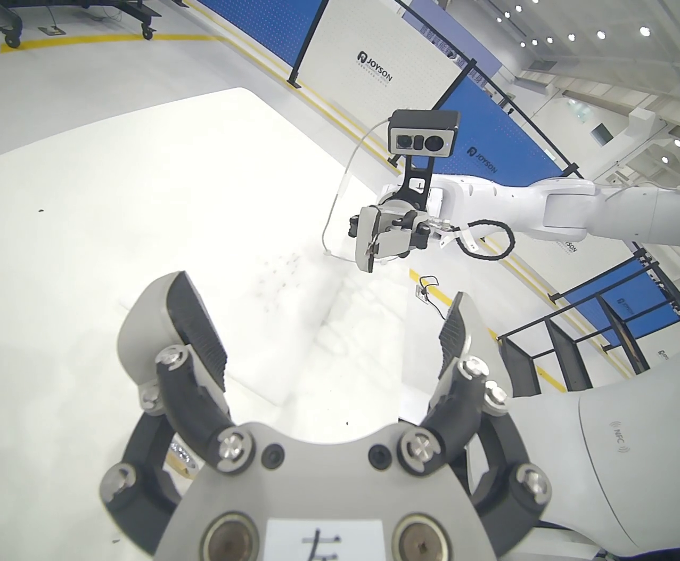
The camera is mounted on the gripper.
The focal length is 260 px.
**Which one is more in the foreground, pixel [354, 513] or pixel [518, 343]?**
The closer one is pixel [354, 513].

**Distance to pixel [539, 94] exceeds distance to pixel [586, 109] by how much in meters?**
I'd say 0.61m.

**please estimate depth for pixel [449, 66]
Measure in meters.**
Pixel [449, 66] sits about 2.25m away.

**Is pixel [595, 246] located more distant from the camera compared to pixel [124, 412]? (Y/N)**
Y.

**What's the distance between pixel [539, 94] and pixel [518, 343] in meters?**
Looks like 4.99m.

